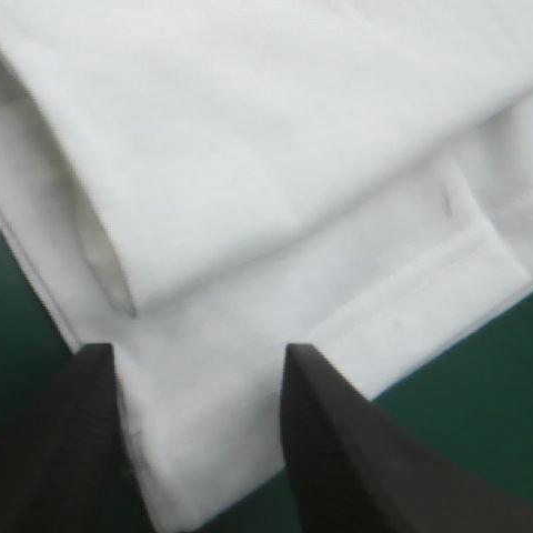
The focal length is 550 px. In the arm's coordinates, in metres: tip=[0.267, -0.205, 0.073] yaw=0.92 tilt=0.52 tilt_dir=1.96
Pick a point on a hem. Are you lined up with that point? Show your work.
Hem: at (202, 445)
Going straight down, the gripper lands at: (196, 378)
Offset right in the picture: about 0.001 m
Offset up in the picture: about -0.014 m
Picture right, in the arm's axes = (cos(yaw), sin(yaw)) = (cos(0.92), sin(0.92)) = (0.606, 0.796)
Picture up, in the arm's axes = (-sin(yaw), cos(yaw)) = (-0.796, 0.606)
Move = offset right * picture right + offset up * picture up = 0.001 * (0.606, 0.796) + (-0.014) * (-0.796, 0.606) = (0.012, -0.008) m
Target = tip + move = (0.267, -0.205) + (0.012, -0.008) = (0.279, -0.213) m
Distance to move = sqrt(0.012^2 + (-0.008)^2) = 0.014 m
Lined up (within 0.02 m)? 0.014 < 0.02, so yes
